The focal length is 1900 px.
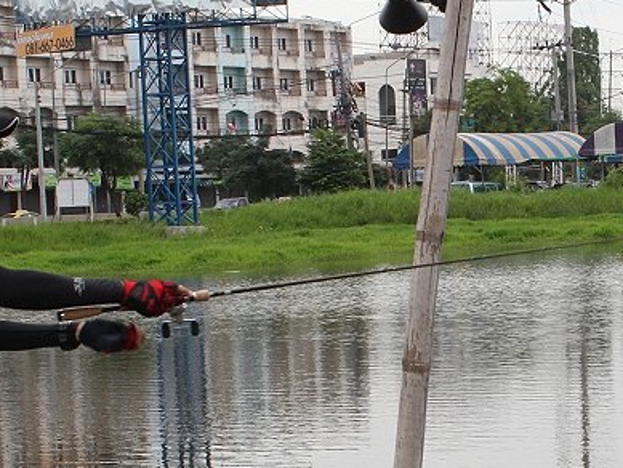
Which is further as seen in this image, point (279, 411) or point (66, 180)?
point (66, 180)

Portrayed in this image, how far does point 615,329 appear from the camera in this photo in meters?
21.9

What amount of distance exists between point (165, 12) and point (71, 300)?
4629 cm

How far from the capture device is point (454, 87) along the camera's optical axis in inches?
235

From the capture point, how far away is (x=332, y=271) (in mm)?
33977

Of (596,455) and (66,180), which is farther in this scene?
(66,180)

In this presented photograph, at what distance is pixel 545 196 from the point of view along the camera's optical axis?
174ft

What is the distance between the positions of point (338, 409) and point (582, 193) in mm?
38726

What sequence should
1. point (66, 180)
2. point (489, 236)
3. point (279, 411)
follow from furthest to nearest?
point (66, 180) > point (489, 236) > point (279, 411)

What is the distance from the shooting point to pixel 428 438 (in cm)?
1340

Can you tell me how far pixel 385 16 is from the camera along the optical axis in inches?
242

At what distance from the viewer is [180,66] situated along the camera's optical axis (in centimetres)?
5502

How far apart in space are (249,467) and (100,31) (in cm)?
3955

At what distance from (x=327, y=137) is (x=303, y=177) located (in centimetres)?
297

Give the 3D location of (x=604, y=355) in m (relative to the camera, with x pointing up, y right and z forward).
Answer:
(-1.21, 2.94, 18.91)

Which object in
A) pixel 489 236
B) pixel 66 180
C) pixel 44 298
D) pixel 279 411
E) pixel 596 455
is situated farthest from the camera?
pixel 66 180

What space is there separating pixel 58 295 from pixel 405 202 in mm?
47044

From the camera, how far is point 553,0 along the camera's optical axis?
6956 cm

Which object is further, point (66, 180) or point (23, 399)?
point (66, 180)

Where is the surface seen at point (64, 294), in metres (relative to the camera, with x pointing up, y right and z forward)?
(-0.15, -0.63, 4.90)

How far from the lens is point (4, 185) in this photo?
80.3 meters

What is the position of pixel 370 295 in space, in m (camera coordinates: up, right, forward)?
(-1.02, 0.98, 31.47)

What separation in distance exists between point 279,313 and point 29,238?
19.9m
